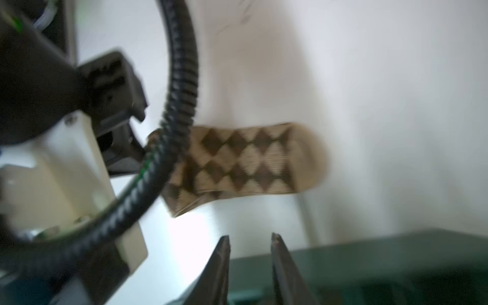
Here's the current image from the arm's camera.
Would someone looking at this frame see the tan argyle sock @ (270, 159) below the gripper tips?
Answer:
no
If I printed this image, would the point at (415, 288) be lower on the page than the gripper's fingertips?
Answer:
yes
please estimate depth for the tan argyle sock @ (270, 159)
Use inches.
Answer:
8.3 inches
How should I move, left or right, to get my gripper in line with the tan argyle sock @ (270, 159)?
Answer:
right
